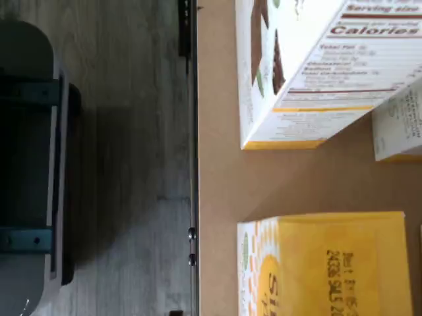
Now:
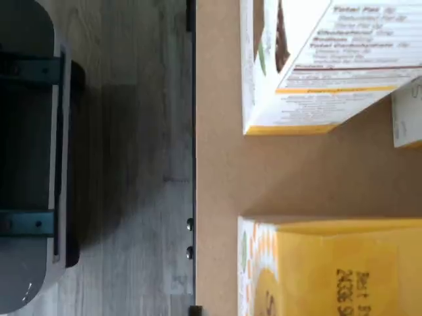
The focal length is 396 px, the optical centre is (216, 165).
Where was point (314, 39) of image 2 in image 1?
[304, 69]
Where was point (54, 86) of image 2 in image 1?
[53, 107]
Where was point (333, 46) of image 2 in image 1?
[320, 74]
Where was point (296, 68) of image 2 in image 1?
[290, 91]
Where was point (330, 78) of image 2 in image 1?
[317, 99]
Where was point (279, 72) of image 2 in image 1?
[276, 94]
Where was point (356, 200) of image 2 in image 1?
[343, 208]
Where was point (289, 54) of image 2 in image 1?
[284, 80]
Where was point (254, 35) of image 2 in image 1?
[252, 64]
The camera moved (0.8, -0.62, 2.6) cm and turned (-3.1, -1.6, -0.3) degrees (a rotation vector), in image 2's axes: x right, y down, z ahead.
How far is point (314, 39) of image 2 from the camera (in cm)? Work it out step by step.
Match in image 1: (304, 69)
Lens distortion: small
Without the rotation = (304, 69) rotated by (3.1, 1.6, 0.3) degrees = (318, 46)
Shift in y = 46 − 39 = 7 px, too small to triangulate
Estimated depth ≈ 10.7 cm
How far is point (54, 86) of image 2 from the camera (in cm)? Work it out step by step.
Match in image 1: (53, 107)
Lens distortion: small
Without the rotation = (53, 107) rotated by (3.1, 1.6, 0.3) degrees = (65, 85)
Shift in x = 65 − 54 = 11 px
Pixels from centre = 65 − 216 = -151 px
Depth = (focal length × move right − pixels from centre × move ahead) / shift = (396 × 0.8 − (-151) × 2.6) / 11 = (316.8 − (-392.6)) / 11 = 709.4 / 11 = 64.5 cm
